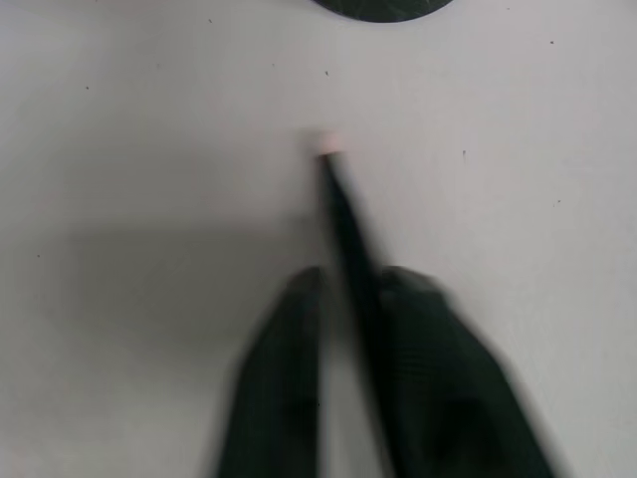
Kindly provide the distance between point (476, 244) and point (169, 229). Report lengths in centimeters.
Roughly 8.1 cm in a straight line.
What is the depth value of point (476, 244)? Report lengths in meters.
About 0.107 m from the camera.
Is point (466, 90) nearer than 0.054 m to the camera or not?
no
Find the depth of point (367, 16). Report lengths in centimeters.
Approximately 11.2 cm.
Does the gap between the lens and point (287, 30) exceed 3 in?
yes
